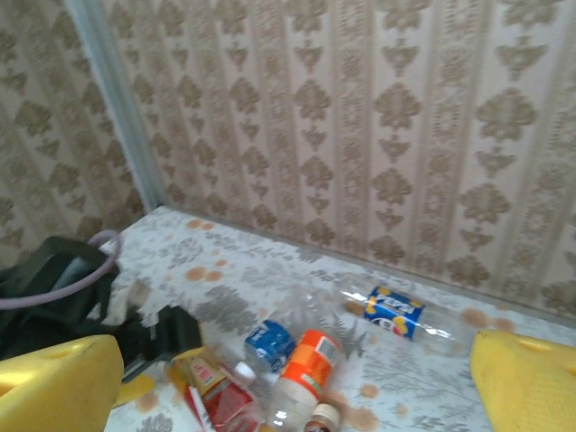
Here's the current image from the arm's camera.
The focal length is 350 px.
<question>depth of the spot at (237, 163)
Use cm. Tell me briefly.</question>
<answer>About 75.5 centimeters from the camera.</answer>
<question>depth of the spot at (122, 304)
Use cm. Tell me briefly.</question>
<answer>About 39.8 centimeters from the camera.</answer>
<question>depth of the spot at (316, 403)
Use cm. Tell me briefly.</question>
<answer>About 43.0 centimeters from the camera.</answer>
